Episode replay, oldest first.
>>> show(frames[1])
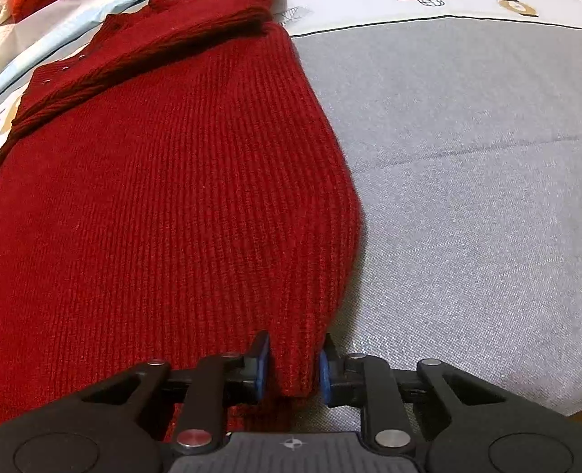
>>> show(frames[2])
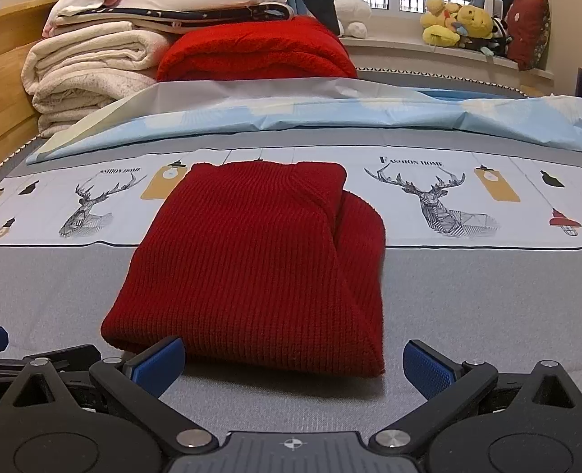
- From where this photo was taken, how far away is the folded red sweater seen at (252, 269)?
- 29 cm
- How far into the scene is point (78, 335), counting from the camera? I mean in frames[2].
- 34 cm
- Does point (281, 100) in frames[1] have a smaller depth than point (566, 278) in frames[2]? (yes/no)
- yes
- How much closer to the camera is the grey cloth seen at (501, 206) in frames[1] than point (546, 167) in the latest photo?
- 43 cm
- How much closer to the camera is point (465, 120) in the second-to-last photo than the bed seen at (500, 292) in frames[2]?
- 13 cm
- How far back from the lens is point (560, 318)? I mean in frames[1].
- 14 cm
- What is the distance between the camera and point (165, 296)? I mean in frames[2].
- 29 cm
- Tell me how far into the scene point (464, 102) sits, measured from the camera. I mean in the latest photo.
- 84 cm
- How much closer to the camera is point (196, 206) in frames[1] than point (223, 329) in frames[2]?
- 4 cm
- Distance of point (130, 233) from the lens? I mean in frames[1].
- 22 cm
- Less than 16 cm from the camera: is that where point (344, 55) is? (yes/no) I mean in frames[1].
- no
